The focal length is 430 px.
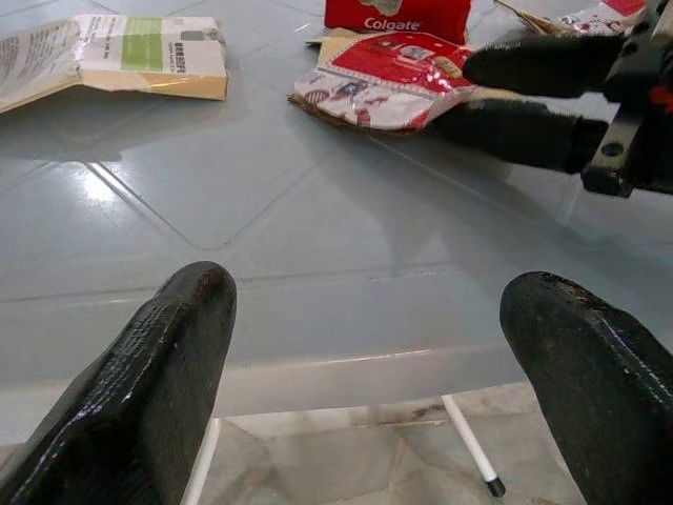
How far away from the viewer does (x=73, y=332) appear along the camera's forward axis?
0.467 ft

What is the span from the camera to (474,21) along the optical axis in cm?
35.2

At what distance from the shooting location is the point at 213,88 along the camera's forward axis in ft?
0.809

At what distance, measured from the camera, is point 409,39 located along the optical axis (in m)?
0.277

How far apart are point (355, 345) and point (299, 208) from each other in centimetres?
7.1

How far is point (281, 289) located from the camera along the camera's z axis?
0.156m

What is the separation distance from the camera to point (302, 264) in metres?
0.164

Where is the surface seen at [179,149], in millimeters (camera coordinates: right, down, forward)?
(-82, -52, 218)

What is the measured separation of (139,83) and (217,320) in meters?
0.197

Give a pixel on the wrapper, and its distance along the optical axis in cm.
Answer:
[383, 79], 24.3 cm

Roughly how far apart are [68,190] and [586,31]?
348 millimetres

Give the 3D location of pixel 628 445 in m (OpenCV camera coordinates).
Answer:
(0.042, 0.028, 0.061)

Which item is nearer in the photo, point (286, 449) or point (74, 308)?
point (74, 308)

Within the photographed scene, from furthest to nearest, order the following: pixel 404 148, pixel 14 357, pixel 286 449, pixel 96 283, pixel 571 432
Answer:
pixel 286 449, pixel 404 148, pixel 96 283, pixel 14 357, pixel 571 432

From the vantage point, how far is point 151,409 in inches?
2.34

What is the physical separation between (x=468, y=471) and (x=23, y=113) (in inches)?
34.61

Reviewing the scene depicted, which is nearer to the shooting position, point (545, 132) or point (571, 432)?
point (571, 432)

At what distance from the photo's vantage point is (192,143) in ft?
0.727
